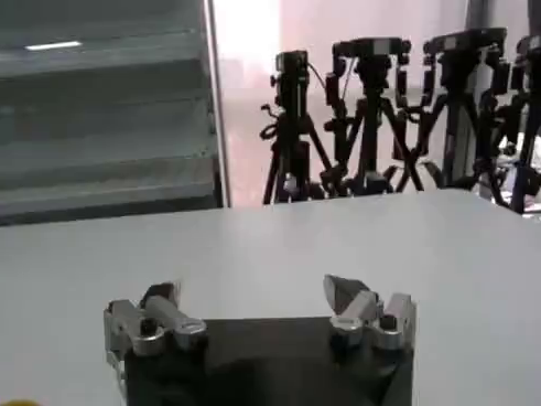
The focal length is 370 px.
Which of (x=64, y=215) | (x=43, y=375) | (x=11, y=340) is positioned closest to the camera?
(x=43, y=375)

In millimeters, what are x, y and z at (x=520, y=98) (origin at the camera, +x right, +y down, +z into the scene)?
(817, -340, 1244)

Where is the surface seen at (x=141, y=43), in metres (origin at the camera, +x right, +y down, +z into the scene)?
(-0.436, -0.536, 1.209)

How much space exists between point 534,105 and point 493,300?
113.9cm

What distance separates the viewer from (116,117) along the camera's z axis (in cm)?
127.8

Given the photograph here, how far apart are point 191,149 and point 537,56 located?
1.16 m

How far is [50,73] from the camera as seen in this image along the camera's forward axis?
0.92 m

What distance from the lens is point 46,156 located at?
128.7 centimetres

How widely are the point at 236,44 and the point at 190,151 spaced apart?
1.366 ft

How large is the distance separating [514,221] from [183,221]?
464 mm

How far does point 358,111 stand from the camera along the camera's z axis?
1.18 m

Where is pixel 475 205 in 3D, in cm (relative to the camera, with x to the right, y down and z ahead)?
(30.4, 0.4, 55.9)

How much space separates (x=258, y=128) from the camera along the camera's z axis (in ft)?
4.45

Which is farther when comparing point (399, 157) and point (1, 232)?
point (399, 157)

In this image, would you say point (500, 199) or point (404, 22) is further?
point (404, 22)

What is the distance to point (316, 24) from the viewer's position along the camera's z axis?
4.840 ft

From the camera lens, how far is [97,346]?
0.965 feet

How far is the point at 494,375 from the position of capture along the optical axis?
0.828ft

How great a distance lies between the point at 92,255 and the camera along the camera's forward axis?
1.524 ft

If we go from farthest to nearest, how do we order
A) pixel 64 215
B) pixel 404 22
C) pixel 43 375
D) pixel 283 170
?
1. pixel 404 22
2. pixel 64 215
3. pixel 283 170
4. pixel 43 375

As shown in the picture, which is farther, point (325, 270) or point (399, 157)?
point (399, 157)

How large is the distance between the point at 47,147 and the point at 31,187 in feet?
0.74

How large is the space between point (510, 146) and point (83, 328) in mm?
1412
